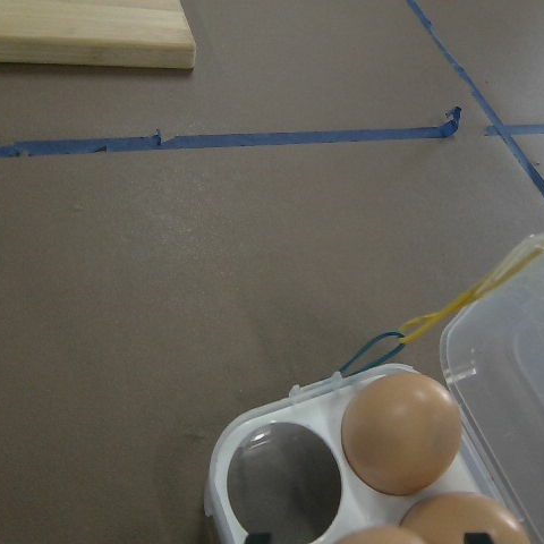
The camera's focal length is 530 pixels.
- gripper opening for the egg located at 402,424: 0.046 m
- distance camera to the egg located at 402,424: 0.190 m
